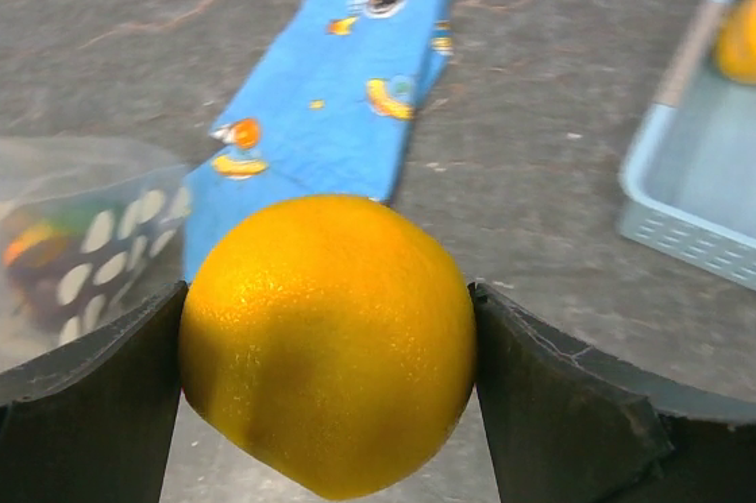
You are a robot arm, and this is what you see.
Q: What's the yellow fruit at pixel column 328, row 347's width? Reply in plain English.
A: I'd say 2.8 inches.
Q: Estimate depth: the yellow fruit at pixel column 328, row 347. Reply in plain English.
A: Maybe 4.4 inches.
